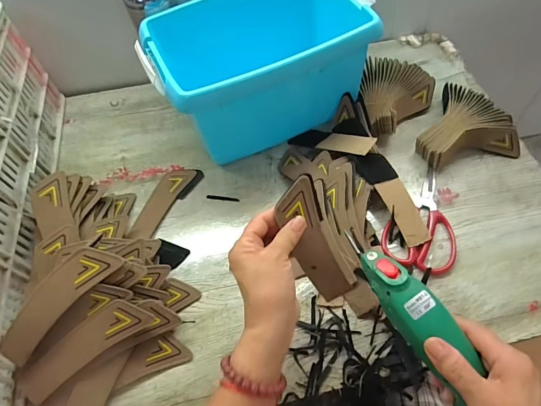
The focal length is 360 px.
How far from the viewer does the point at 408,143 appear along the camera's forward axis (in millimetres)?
597

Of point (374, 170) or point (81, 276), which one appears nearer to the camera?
point (81, 276)

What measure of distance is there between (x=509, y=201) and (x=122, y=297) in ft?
1.78

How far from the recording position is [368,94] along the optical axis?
2.029 feet

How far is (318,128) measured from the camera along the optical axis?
2.023ft

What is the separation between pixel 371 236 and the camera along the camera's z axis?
500mm

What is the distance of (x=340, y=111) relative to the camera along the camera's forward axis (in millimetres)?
591

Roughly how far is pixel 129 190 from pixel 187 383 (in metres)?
0.31

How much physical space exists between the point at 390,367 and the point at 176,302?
0.27 metres

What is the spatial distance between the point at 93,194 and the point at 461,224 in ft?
1.75

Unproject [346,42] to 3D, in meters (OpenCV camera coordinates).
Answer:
(0.108, -0.227, 0.502)

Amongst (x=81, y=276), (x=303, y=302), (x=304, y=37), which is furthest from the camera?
(x=304, y=37)

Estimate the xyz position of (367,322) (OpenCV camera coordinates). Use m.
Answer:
(0.121, 0.149, 0.444)

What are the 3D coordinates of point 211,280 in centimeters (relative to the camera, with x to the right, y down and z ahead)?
(-7.9, 10.5, 50.4)

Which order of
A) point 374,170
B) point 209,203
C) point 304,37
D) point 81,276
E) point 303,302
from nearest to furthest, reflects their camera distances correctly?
point 81,276 → point 303,302 → point 374,170 → point 209,203 → point 304,37

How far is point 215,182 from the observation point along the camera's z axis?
589 millimetres

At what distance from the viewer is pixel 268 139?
1.974 feet

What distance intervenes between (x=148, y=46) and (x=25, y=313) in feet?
1.23

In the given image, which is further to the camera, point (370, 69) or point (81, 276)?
point (370, 69)

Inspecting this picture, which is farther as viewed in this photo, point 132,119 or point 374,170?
point 132,119

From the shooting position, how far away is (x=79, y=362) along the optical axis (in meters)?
0.42

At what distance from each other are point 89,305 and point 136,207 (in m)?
0.19

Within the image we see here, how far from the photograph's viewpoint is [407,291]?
1.018 ft
